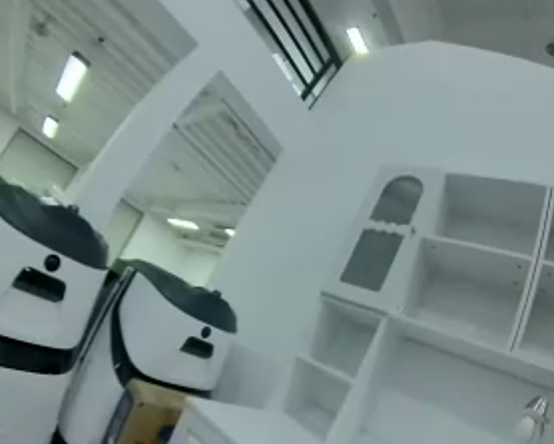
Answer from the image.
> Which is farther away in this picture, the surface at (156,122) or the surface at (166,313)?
surface at (156,122)
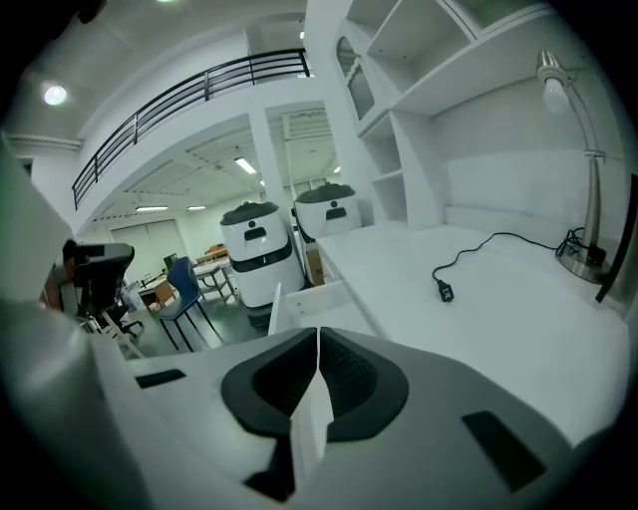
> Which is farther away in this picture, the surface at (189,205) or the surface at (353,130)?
surface at (189,205)
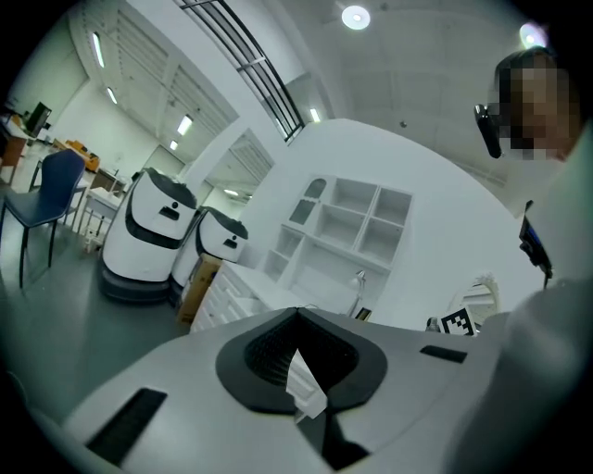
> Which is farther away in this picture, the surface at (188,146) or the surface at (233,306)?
surface at (188,146)
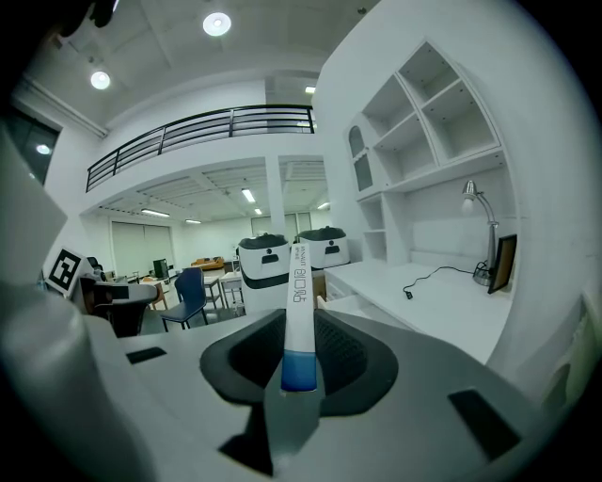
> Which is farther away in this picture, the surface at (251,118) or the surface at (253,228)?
surface at (253,228)
